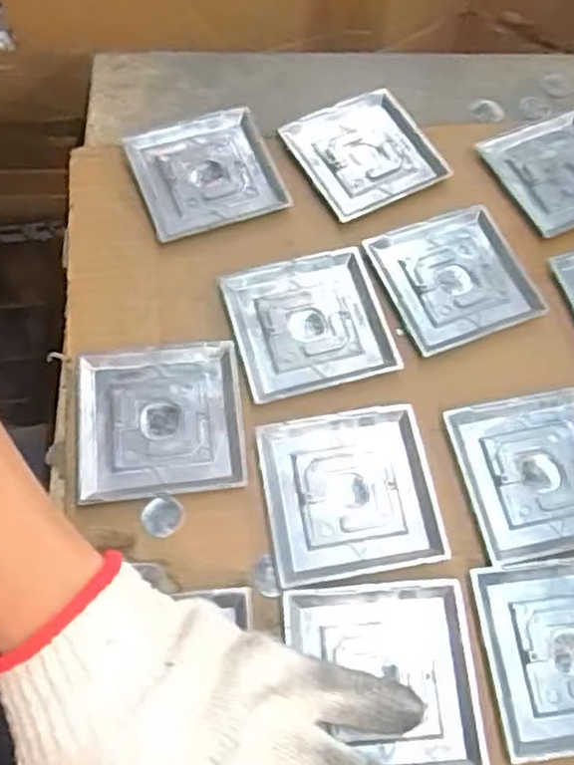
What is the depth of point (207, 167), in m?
0.47
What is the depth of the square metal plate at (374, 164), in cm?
49.4
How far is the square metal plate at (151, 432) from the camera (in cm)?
40.2
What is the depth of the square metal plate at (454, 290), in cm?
45.6
